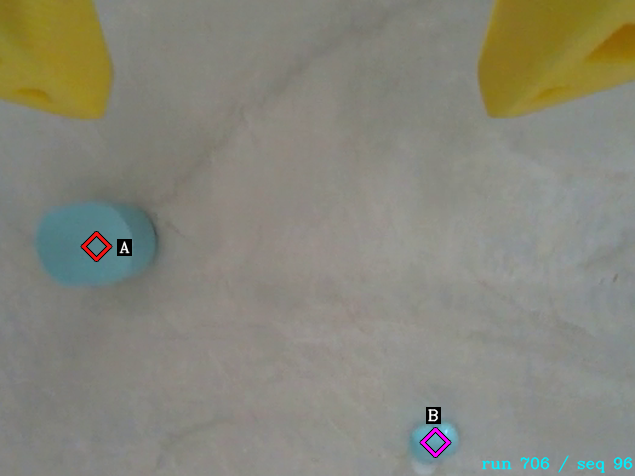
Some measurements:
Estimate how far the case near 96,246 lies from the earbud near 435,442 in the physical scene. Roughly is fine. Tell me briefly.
Just about 18 cm.

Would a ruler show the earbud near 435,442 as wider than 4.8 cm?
no

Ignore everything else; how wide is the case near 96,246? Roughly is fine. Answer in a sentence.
I'd estimate 4 cm.

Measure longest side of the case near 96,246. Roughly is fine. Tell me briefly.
Maybe 6 cm.

